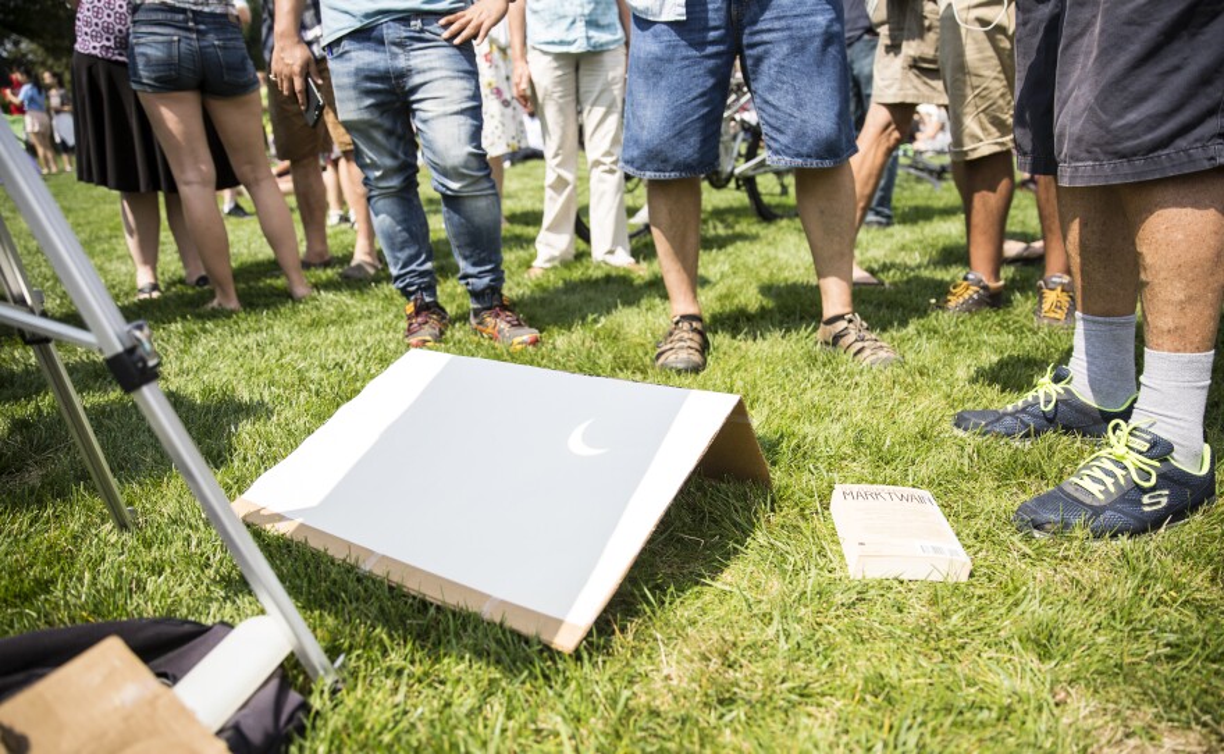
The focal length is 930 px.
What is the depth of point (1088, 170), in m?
1.223
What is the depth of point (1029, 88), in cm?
148.1
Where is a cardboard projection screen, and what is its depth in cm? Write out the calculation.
Pixel: (501, 483)
Endpoints: (234, 504), (764, 466)
Apparent size = √((764 - 234)² + (504 - 466)²) = 531 px
Actual size ≈ 71.3 cm
Depth = focal length · actual size / apparent size = 930 · 71.3 / 531 = 124.9 cm
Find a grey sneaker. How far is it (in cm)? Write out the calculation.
Pixel: (857, 341)
Endpoints: (821, 323), (899, 361)
Apparent size = √((899 - 821)² + (361 - 323)²) = 87 px
Actual size ≈ 18.0 cm
Depth = focal length · actual size / apparent size = 930 · 18.0 / 87 = 192.4 cm
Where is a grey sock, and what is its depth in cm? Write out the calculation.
Pixel: (1176, 401)
Endpoints: (1170, 354), (1187, 468)
Apparent size = √((1187 - 1170)² + (468 - 354)²) = 115 px
Actual size ≈ 15.6 cm
Depth = focal length · actual size / apparent size = 930 · 15.6 / 115 = 126.2 cm
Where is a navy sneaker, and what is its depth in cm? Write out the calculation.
Pixel: (1123, 488)
Endpoints: (1013, 518), (1214, 465)
Apparent size = √((1214 - 1013)² + (518 - 465)²) = 208 px
Actual size ≈ 28.1 cm
Depth = focal length · actual size / apparent size = 930 · 28.1 / 208 = 125.6 cm
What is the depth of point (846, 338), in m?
1.949
